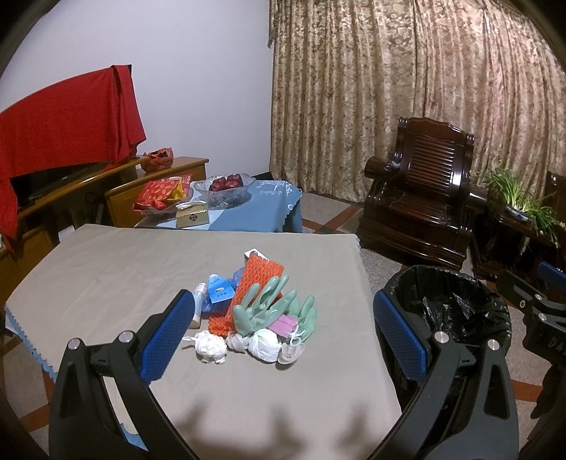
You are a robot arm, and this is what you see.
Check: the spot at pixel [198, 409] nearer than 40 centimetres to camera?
Yes.
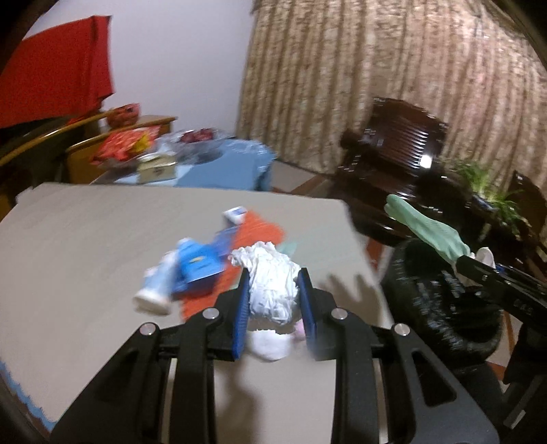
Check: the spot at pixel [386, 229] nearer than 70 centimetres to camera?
No.
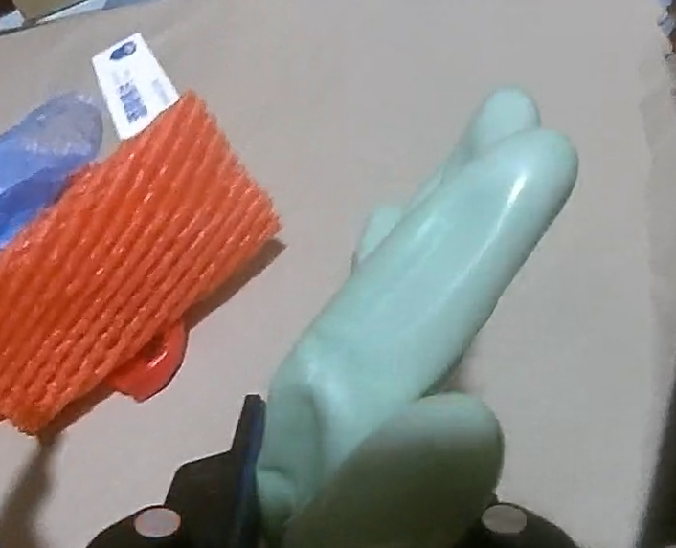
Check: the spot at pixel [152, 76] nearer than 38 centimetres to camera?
Yes.
